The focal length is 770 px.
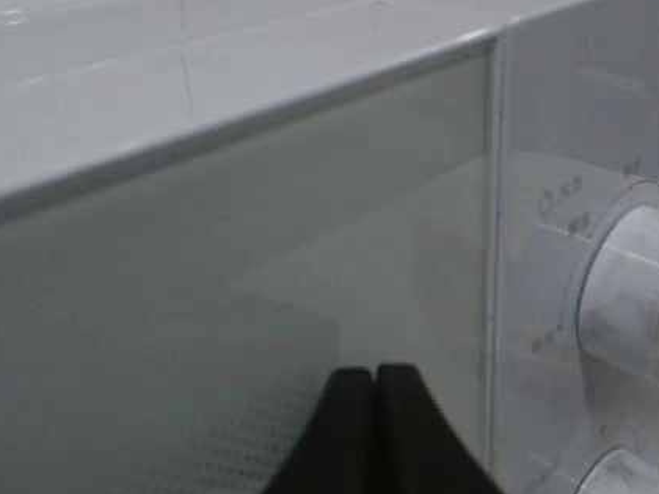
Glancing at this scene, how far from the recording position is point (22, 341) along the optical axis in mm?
85

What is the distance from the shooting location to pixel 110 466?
9.8cm

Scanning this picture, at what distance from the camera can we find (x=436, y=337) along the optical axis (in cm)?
13.8

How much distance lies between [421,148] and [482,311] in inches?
1.64

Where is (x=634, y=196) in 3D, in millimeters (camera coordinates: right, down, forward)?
(69, -11, 173)

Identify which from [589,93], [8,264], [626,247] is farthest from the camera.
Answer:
[626,247]

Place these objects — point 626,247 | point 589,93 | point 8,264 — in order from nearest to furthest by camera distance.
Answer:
point 8,264 < point 589,93 < point 626,247

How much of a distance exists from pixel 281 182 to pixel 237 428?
0.036 meters

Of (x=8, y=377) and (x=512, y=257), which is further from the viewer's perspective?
(x=512, y=257)

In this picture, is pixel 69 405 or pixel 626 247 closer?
pixel 69 405

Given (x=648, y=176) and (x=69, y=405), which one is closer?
(x=69, y=405)

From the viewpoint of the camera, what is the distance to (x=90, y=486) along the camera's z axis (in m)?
0.097

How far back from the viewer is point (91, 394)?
0.093m

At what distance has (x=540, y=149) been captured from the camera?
140 mm

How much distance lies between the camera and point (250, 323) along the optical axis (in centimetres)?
10.6

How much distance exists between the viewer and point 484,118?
126 mm

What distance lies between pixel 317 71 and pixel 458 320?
57 mm

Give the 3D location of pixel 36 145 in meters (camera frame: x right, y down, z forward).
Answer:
(-0.033, -0.012, 0.090)

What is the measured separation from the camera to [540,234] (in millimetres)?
150

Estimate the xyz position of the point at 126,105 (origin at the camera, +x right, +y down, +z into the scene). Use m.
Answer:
(-0.026, -0.018, 0.099)

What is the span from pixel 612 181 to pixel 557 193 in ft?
0.071

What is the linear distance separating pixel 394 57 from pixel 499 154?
0.032m

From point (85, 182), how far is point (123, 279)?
0.013 metres
